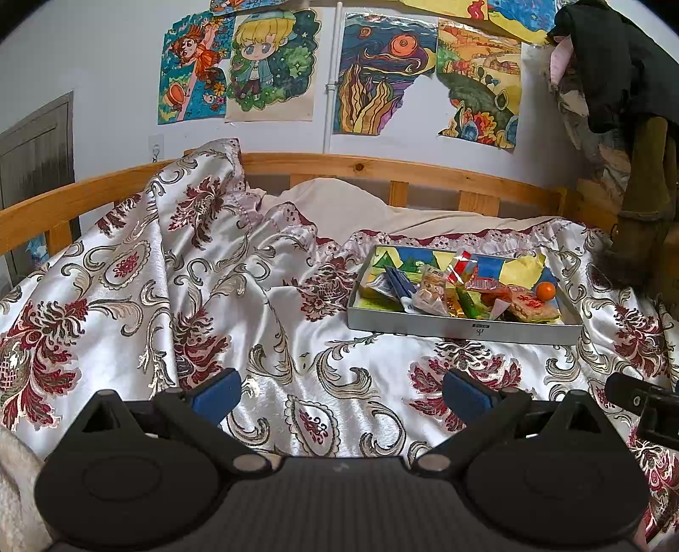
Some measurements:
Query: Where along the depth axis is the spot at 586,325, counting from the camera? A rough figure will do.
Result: About 42 centimeters.
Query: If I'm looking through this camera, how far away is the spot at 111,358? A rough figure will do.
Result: Estimated at 23 centimeters.
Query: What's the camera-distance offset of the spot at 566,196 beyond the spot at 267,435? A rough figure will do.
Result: Estimated 45 centimeters.
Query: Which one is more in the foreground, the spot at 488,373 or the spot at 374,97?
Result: It looks like the spot at 488,373 is nearer.
